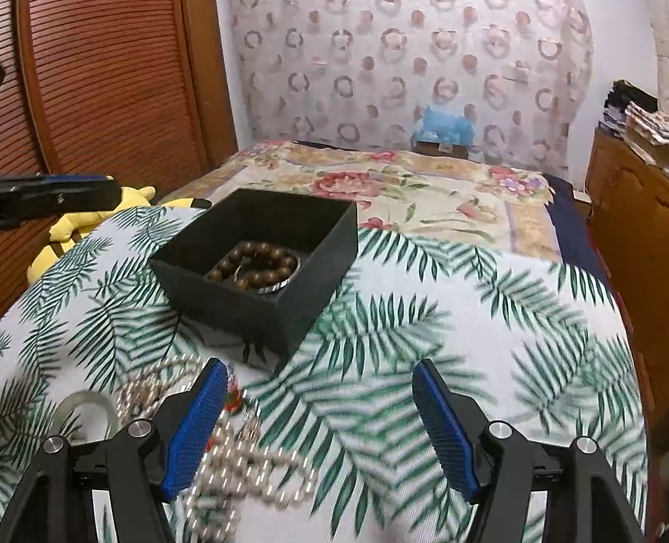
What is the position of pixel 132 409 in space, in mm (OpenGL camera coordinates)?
(-139, -95, -175)

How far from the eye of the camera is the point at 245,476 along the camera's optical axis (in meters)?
0.144

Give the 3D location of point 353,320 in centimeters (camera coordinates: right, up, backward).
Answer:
(1.5, -3.7, -24.1)

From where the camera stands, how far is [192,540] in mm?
117

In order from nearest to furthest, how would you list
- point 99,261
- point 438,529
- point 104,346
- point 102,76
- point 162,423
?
point 162,423
point 438,529
point 104,346
point 99,261
point 102,76

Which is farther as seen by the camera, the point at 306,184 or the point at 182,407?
the point at 306,184

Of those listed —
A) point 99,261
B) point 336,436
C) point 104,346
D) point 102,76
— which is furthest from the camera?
point 102,76

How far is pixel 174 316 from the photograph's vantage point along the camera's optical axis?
25.5cm

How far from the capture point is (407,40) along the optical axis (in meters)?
1.523

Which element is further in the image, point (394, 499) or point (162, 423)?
point (394, 499)

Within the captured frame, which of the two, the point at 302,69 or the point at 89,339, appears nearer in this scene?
the point at 89,339

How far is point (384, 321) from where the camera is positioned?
238 mm

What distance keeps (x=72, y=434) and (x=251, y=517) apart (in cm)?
15.7

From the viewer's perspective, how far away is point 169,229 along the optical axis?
0.379m

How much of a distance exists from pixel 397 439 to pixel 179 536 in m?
0.140

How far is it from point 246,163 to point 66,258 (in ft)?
3.377

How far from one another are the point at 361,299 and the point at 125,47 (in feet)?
4.067

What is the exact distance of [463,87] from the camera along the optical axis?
62.77 inches

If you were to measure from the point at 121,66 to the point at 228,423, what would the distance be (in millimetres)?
1235

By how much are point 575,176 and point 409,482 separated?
2202mm

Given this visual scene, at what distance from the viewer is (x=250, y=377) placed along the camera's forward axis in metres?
0.205

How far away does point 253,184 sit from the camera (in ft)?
3.831

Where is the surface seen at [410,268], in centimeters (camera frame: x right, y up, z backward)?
(6.8, 0.3, -28.4)
